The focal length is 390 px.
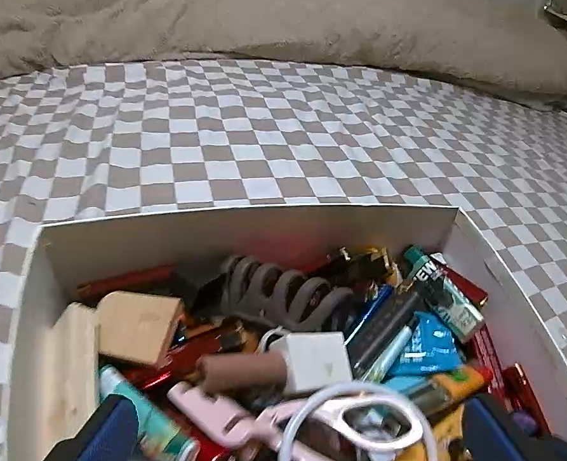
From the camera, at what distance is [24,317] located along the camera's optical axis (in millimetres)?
167

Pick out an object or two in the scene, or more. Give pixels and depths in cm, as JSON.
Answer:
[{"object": "white box", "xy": [250, 227], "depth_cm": 25.2}, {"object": "beige duvet", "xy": [237, 17], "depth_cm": 76.7}, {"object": "grey spring clip", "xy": [282, 290], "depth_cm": 23.2}]

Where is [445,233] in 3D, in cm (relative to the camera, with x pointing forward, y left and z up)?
(30.4, -13.3, 0.0)

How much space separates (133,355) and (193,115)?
0.44 metres

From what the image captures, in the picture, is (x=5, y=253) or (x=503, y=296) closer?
(x=503, y=296)

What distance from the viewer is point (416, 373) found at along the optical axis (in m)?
0.22

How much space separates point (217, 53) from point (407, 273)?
68.5 cm

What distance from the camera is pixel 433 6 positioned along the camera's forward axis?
2.860ft

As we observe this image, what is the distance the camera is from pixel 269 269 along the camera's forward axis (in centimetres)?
24.1

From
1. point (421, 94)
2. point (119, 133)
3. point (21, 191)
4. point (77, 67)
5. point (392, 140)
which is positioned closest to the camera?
point (21, 191)

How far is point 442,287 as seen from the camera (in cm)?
25.7

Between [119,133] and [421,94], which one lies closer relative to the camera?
[119,133]

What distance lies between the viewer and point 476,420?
90mm

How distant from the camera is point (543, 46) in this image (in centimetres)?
93.9

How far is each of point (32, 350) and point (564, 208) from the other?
2.535ft

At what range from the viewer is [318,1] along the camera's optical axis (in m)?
0.80

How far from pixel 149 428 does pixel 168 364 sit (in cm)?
4.3

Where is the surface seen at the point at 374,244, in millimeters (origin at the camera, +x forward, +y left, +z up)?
(292, -69, -10)
